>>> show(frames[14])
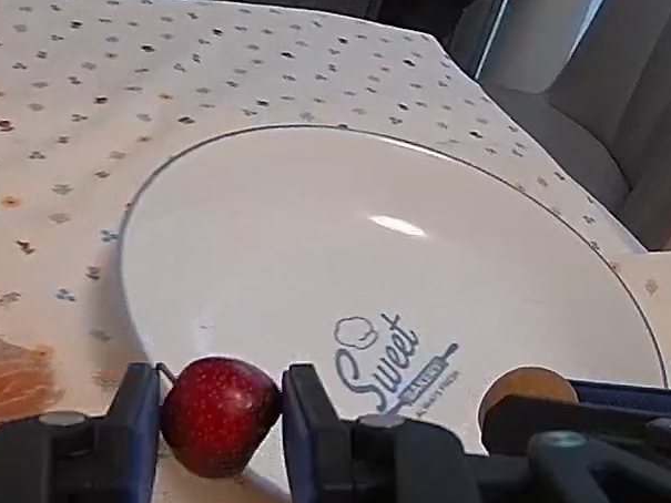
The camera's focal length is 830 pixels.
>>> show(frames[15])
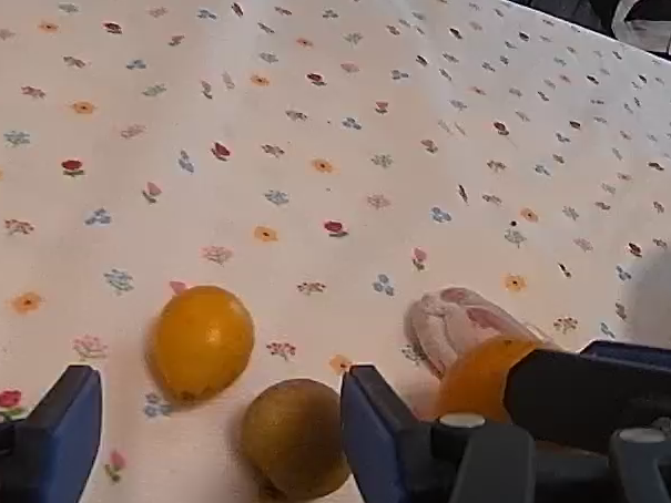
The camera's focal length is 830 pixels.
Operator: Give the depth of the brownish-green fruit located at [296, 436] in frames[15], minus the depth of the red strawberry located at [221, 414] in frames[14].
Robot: 0.041 meters.
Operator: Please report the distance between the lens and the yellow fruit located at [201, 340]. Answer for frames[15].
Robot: ~0.189 meters.
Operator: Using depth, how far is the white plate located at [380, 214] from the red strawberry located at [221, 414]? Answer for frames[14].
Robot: ~0.230 meters.
